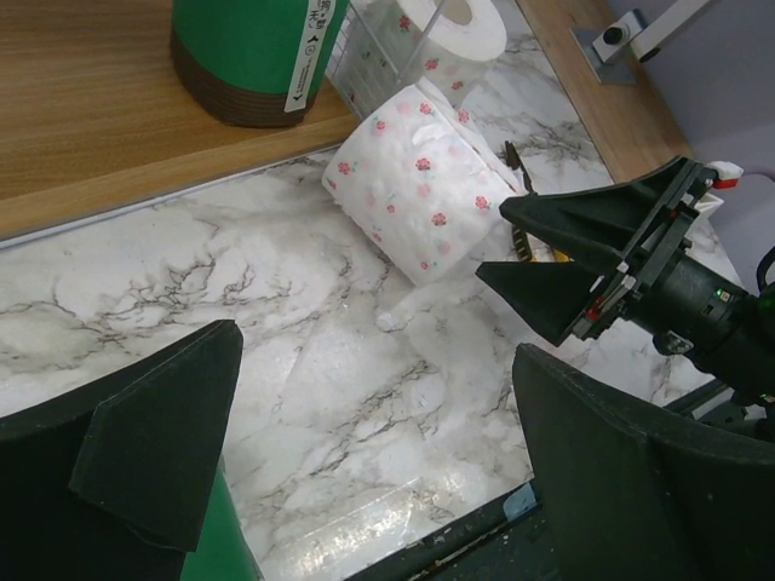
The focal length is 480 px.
Aligning the TCP with the green roll at pixel column 248, row 57 requires a shift to the left.
